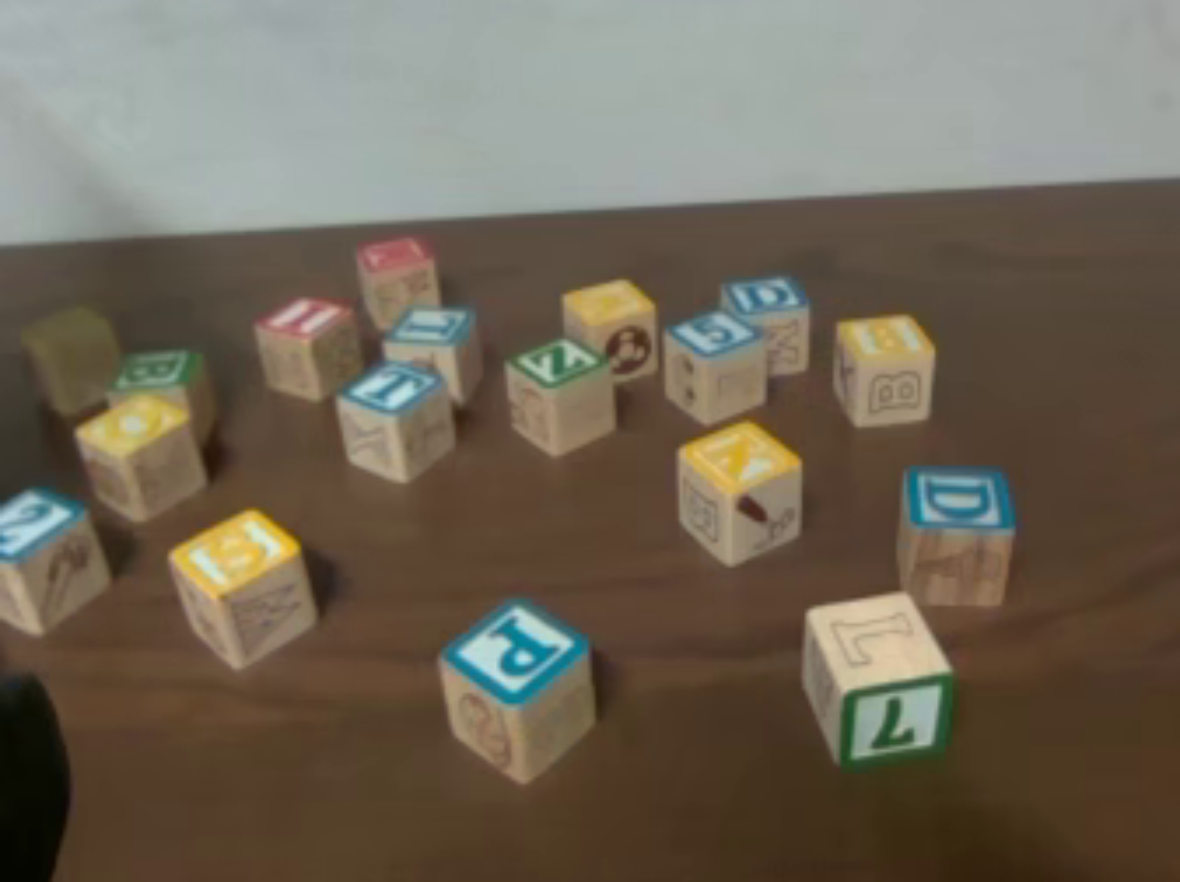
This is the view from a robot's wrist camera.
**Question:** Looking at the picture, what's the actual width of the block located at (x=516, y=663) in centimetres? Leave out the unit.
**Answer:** 4.2

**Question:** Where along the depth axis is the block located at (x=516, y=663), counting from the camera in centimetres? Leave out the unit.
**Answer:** 29.5

